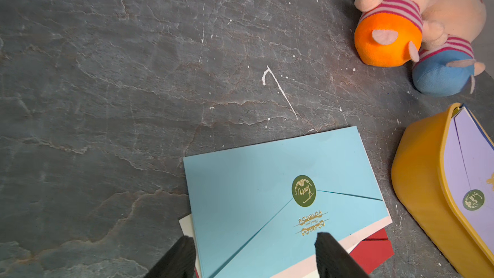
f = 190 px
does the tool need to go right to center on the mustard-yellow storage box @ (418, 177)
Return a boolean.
True

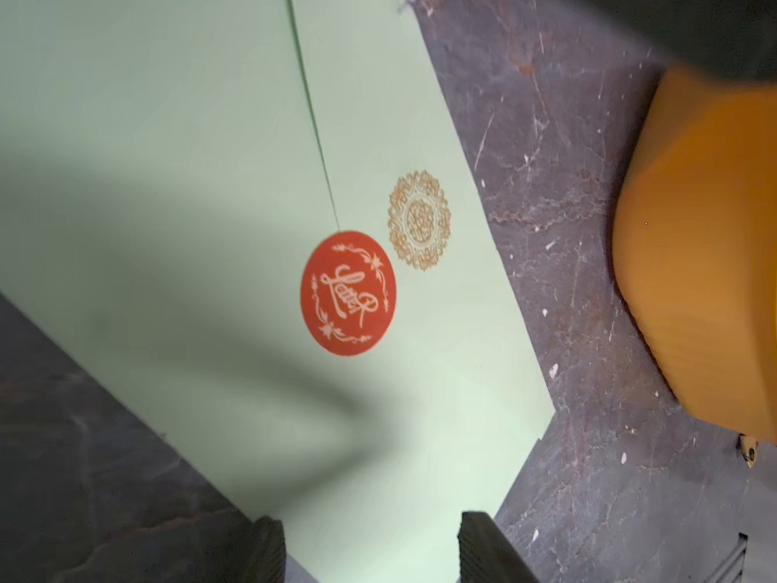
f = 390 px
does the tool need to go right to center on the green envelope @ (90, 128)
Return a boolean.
False

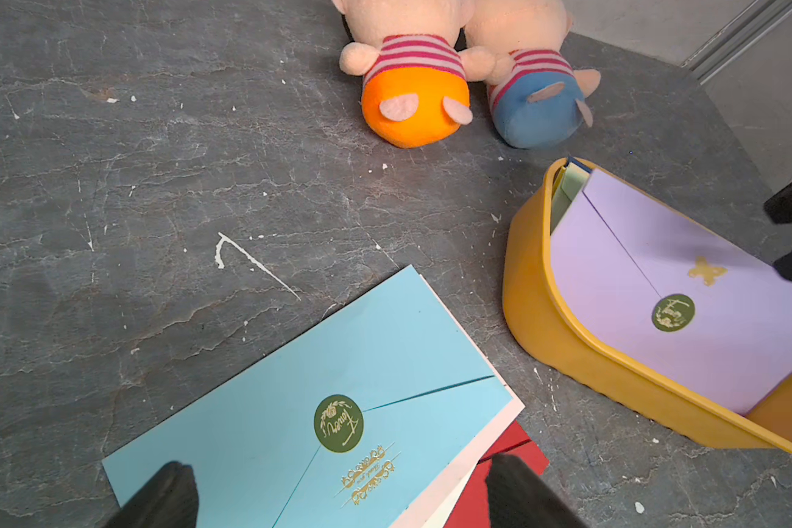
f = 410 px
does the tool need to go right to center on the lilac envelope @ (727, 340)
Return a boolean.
True

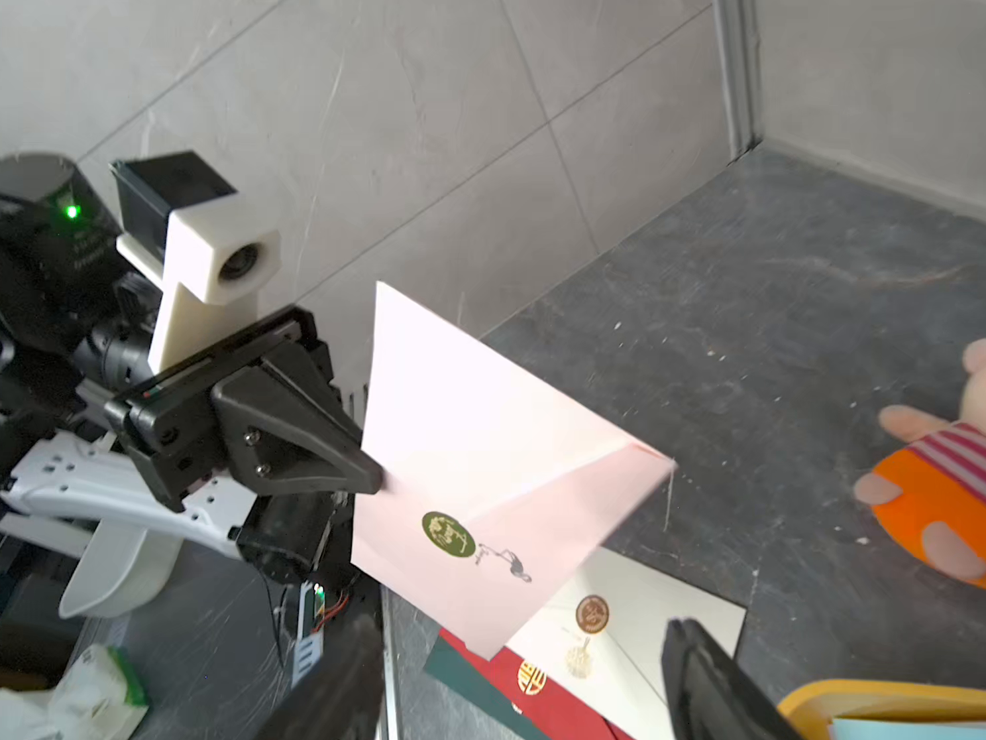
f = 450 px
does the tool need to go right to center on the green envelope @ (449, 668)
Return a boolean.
False

